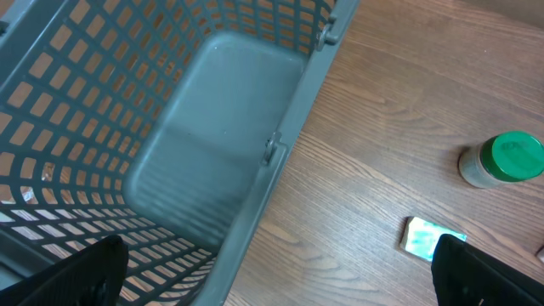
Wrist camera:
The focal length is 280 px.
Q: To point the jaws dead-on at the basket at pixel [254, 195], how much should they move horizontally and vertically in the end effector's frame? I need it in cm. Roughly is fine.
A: left 1; down 3
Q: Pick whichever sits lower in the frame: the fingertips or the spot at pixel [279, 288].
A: the spot at pixel [279, 288]
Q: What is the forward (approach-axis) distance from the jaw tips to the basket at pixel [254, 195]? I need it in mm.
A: 82
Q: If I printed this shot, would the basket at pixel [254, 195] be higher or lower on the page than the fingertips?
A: higher
